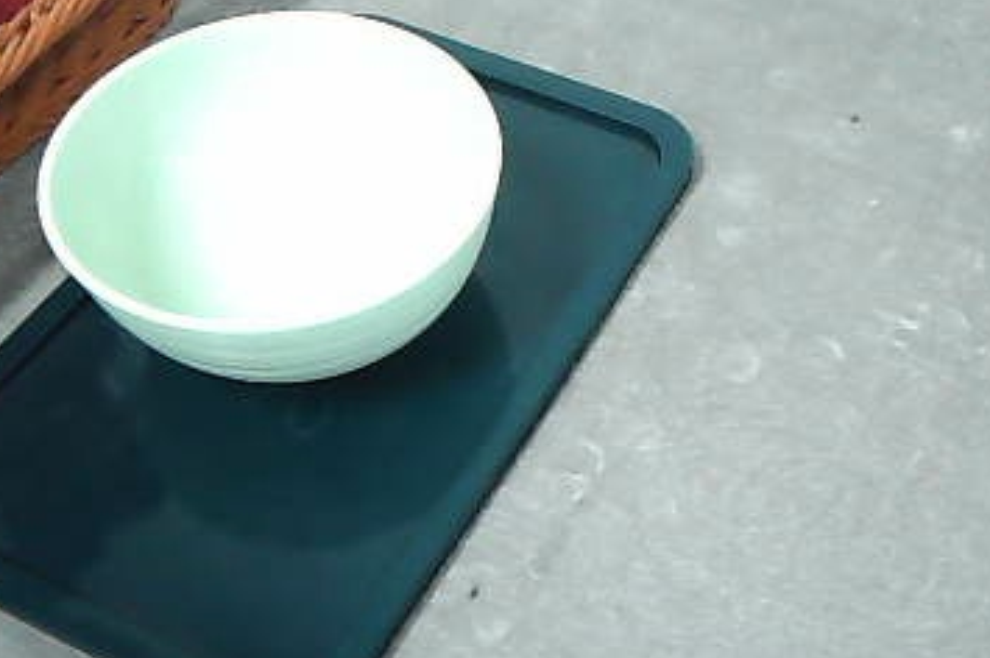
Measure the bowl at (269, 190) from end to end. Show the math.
Actual span ≈ 13.1 cm
Endpoints: (37, 196), (495, 196)
Apparent span = 495 - 37 = 458 px
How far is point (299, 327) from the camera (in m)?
0.336
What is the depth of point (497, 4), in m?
0.510
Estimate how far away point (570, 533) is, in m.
0.372
